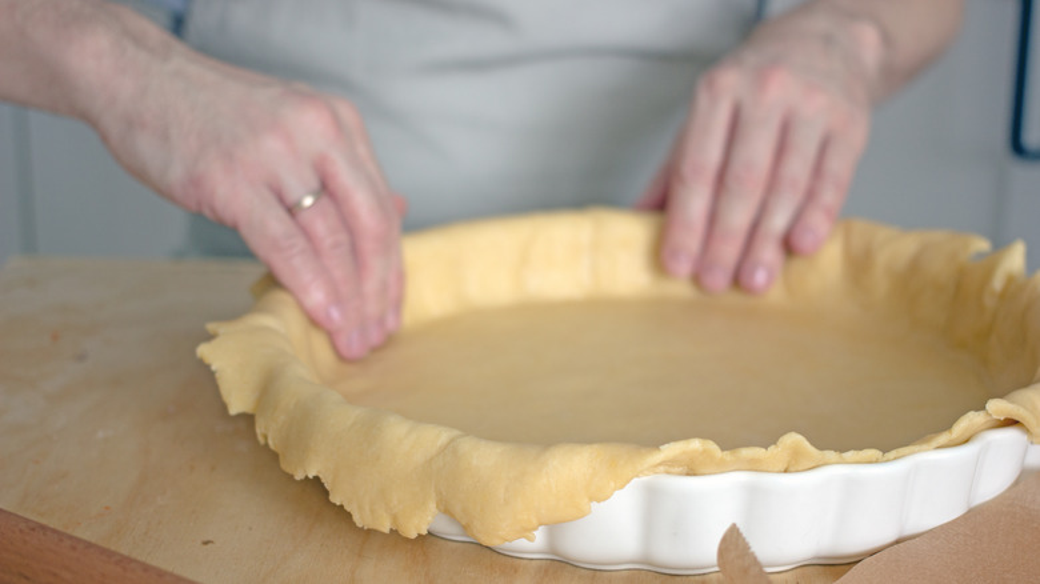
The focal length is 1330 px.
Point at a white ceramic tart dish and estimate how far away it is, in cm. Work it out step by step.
Pixel: (776, 511)
Opposite edges: (435, 532), (1022, 468)
Apparent size = √((1022 - 435)² + (532 - 468)²) = 590 px
True size ≈ 20.0 cm
Distance from the camera = focal length · true size / apparent size = 1330 · 20.0 / 590 = 45.1 cm
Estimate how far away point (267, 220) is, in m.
0.557
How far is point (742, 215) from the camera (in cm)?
64.0
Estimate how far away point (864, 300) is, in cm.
65.8
